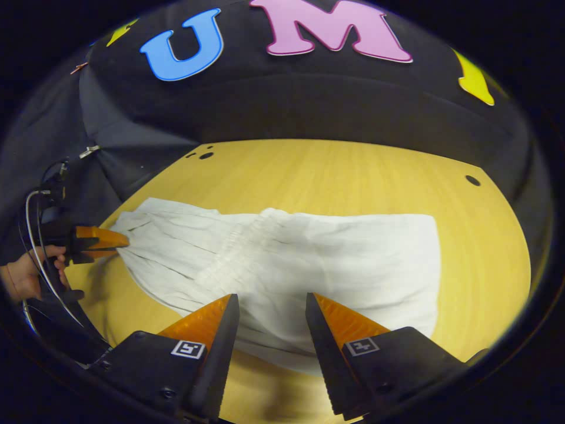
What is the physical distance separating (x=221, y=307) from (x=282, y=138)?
1.962 feet

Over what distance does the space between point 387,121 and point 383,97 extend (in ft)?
0.295

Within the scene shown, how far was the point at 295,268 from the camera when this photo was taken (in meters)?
0.213

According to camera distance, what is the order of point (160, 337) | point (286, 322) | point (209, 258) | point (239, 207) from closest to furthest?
point (160, 337) → point (286, 322) → point (209, 258) → point (239, 207)

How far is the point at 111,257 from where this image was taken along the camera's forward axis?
267mm

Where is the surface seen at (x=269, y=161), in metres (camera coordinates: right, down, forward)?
(-0.034, -0.152, 0.485)

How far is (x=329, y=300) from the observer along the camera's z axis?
129mm

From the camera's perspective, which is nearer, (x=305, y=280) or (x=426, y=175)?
(x=305, y=280)

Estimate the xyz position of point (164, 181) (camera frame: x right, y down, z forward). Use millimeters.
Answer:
(-364, -112, 497)

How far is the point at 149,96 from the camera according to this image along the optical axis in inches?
17.00

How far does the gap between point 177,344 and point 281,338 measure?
12.7 cm

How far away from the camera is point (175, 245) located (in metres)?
0.277

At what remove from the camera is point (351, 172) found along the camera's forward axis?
40.6cm

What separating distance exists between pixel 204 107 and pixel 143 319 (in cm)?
66.1

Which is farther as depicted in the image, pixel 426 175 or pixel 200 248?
pixel 426 175

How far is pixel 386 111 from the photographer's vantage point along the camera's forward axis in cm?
41.1

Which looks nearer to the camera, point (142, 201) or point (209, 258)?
point (209, 258)

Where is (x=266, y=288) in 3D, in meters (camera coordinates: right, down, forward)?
(-0.017, 0.098, 0.197)

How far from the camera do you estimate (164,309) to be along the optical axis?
0.614 feet

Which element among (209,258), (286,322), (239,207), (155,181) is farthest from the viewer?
(155,181)

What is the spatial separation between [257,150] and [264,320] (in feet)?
1.714

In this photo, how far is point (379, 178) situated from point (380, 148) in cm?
20.0

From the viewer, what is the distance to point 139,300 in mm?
197
